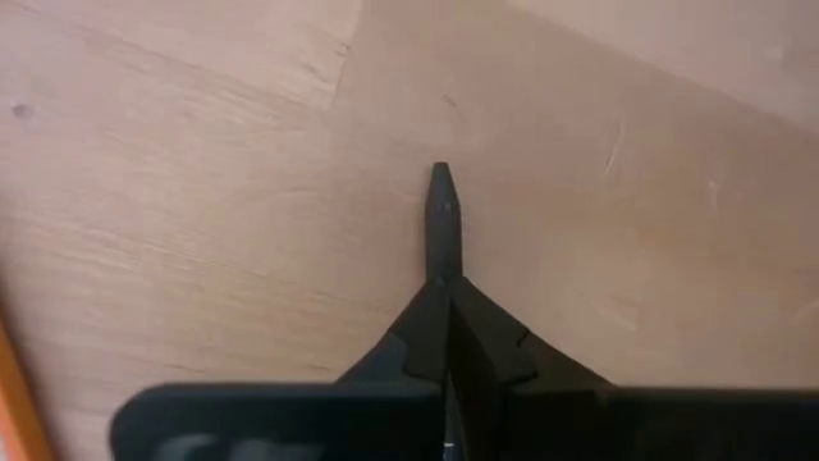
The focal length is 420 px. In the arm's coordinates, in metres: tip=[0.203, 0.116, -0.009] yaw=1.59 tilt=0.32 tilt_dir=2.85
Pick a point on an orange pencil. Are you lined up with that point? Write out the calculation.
Orange pencil: at (23, 442)
Spot straight below the gripper: (444, 295)
Offset right in the image ≈ -0.103 m
Offset up in the image ≈ -0.032 m
Image right, in the arm's axes = (cos(yaw), sin(yaw)) = (cos(1.59), sin(1.59)) = (-0.019, 1.000)
Image up, in the arm's axes = (-sin(yaw), cos(yaw)) = (-1.000, -0.019)
Move = offset right * image right + offset up * image up = -0.103 * (-0.019, 1.000) + (-0.032) * (-1.000, -0.019) = (0.034, -0.102) m
Goal = tip + move = (0.203, 0.116) + (0.034, -0.102) = (0.237, 0.014) m
Distance to move = sqrt(0.034^2 + (-0.102)^2) = 0.108 m
Lined up (within 0.02 m)? 0.108 >= 0.02, so no
